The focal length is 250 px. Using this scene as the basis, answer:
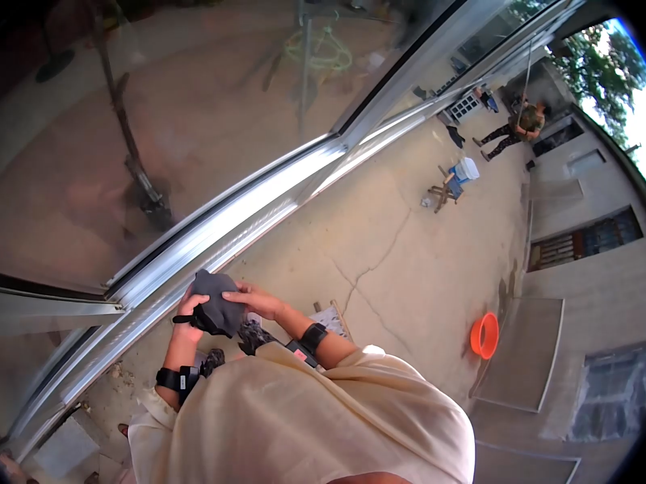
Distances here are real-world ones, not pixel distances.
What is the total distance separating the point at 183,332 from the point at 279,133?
1.331 m

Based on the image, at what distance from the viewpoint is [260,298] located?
0.472 meters

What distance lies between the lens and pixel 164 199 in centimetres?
107.0

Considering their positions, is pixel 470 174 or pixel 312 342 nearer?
pixel 312 342

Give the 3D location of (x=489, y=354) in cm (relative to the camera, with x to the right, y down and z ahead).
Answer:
(205.0, 135.0, 229.0)

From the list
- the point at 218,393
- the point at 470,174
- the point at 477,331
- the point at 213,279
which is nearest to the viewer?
the point at 218,393

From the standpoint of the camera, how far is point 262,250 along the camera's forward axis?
142.3cm

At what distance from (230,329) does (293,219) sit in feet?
3.609

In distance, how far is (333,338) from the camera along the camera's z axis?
450 mm

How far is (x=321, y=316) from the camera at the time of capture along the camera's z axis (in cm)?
119.8

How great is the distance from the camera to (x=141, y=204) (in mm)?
923

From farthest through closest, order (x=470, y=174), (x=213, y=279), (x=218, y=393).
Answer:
(x=470, y=174) > (x=213, y=279) > (x=218, y=393)

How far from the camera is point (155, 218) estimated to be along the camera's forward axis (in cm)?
104.8

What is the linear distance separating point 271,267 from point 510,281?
12.066ft

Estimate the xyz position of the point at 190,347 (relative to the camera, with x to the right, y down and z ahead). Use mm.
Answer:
(-242, 196, 381)

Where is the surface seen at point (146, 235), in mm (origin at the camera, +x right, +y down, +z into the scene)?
(-900, -36, 1039)

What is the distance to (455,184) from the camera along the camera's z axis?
209.7cm

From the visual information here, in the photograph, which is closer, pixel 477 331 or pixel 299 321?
pixel 299 321

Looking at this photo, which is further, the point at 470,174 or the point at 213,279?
the point at 470,174

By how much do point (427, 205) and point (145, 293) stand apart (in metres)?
2.319

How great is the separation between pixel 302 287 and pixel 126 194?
1.071 meters

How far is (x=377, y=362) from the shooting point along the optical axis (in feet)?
1.204

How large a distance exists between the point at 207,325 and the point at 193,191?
1198mm
